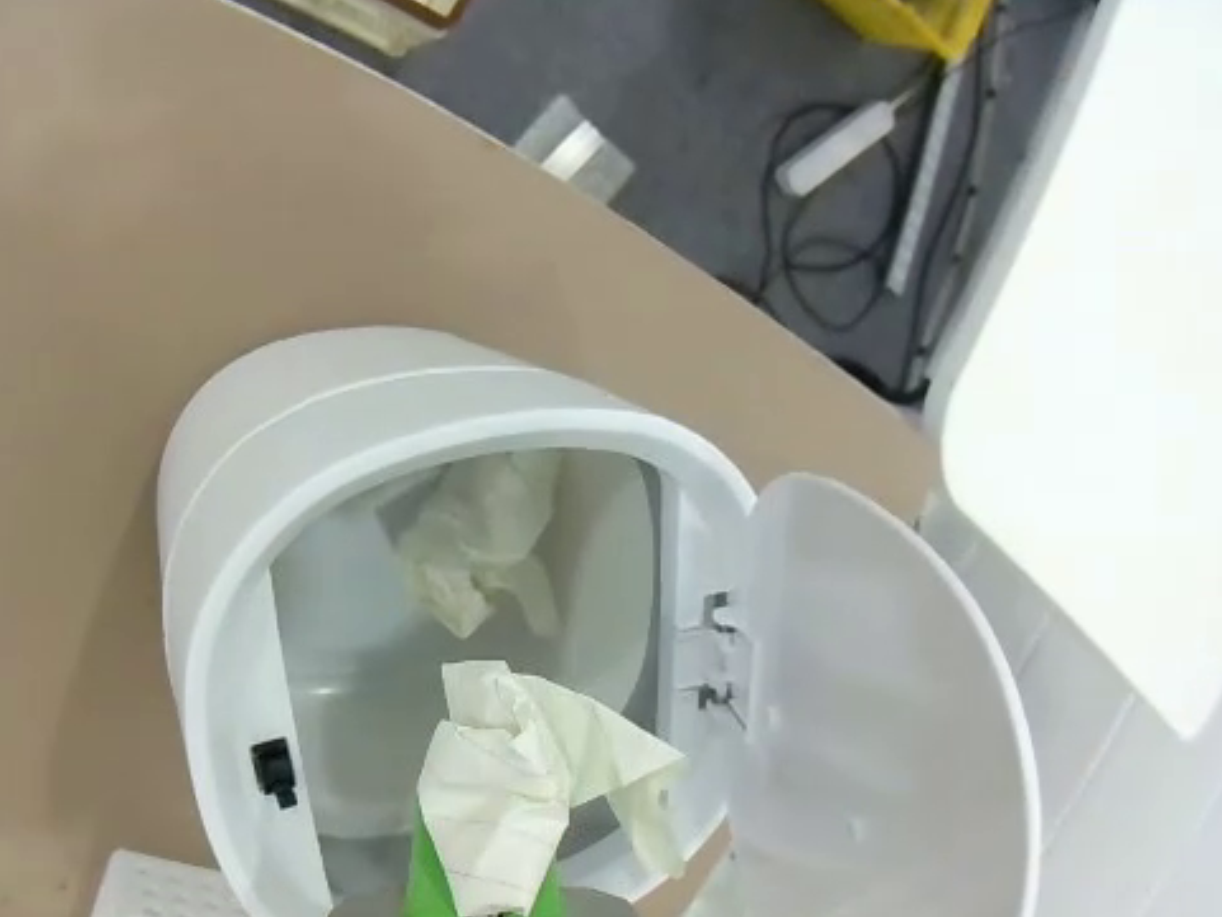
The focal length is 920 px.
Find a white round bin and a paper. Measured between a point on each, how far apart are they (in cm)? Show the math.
White round bin: pixel (306, 582), depth: about 29.8 cm
Paper: pixel (473, 532), depth: about 29.8 cm
Gap across the image: about 5.8 cm
Depth gap = 29.8 - 29.8 = 0.0 cm
Distance = sqrt(gap across the image^2 + depth gap^2) = sqrt(5.8^2 + 0.0^2) = 5.8 cm
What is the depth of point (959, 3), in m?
1.136
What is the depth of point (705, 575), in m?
0.201
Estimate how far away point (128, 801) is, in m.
0.309
